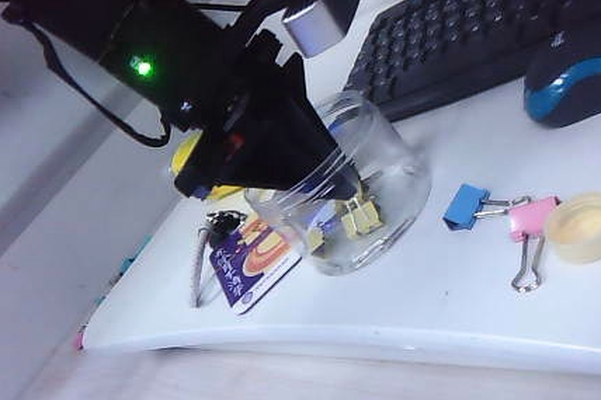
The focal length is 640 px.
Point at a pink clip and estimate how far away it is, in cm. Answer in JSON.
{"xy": [528, 216], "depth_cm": 30.8}
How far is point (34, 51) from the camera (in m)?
0.849
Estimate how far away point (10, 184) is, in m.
0.817
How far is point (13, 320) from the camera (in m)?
0.801
